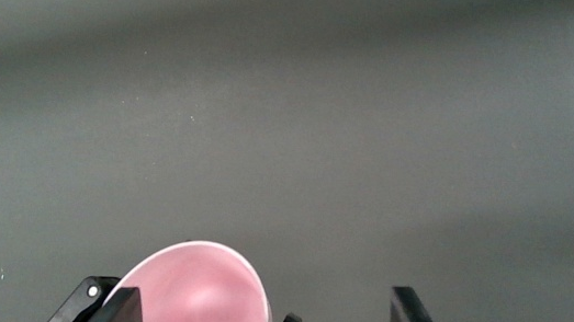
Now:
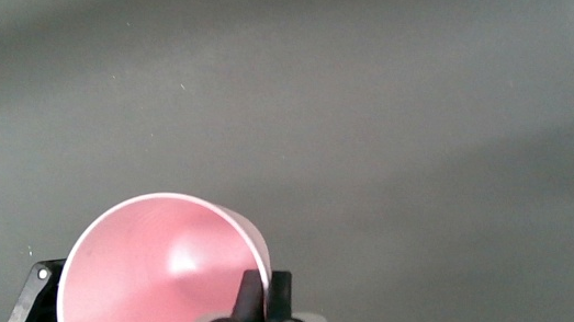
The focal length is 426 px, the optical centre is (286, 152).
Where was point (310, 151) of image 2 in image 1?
[313, 194]
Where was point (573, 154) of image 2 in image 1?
[570, 219]
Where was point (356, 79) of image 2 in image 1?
[366, 127]
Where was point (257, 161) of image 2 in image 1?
[259, 199]
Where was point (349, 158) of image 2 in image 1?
[352, 204]
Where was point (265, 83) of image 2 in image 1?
[275, 123]
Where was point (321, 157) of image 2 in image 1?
[324, 200]
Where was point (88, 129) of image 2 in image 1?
[87, 152]
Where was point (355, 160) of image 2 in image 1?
[358, 207]
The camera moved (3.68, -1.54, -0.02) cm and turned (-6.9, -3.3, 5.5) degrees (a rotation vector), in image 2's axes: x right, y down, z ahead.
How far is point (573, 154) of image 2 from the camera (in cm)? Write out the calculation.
Same point in image 1: (570, 219)
Lens distortion: small
With the camera's turn undone = (570, 219) rotated by (6.9, 3.3, -5.5) degrees = (607, 139)
Parallax in x = 607 − 573 = 34 px
Pixels from centre = 607 − 286 = 321 px
Depth = (focal length × move right − pixels from centre × move ahead) / parallax = (426 × 3.68 − 321 × (-0.02)) / 34 = (1567.68 − (-6.42)) / 34 = 1574.1 / 34 = 46.3 cm
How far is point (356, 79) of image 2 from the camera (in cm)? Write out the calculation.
Same point in image 1: (366, 127)
Lens distortion: small
With the camera's turn undone = (366, 127) rotated by (6.9, 3.3, -5.5) degrees = (388, 65)
Parallax in x = 388 − 356 = 32 px
Pixels from centre = 388 − 286 = 102 px
Depth = (focal length × move right − pixels from centre × move ahead) / parallax = (426 × 3.68 − 102 × (-0.02)) / 32 = (1567.68 − (-2.04)) / 32 = 1569.72 / 32 = 49.1 cm
